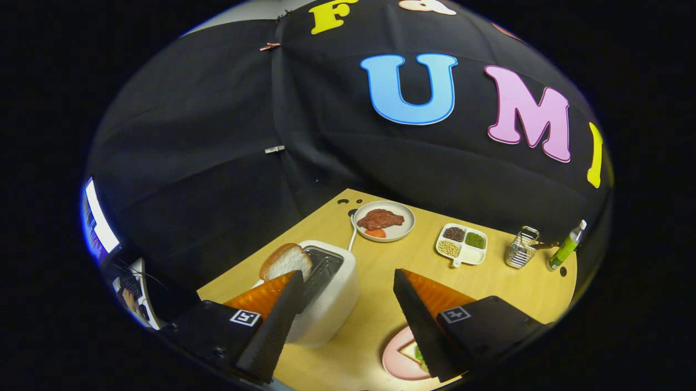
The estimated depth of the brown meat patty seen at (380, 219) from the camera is 60.5 centimetres.
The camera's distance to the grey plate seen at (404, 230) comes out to 57.1 centimetres.
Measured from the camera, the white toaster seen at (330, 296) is 22.2 centimetres away.
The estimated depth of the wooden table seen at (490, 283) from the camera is 31.6 centimetres.
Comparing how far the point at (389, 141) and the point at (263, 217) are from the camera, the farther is the point at (263, 217).
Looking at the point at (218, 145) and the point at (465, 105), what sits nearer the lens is the point at (465, 105).
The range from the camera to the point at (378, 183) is 79.3 centimetres.
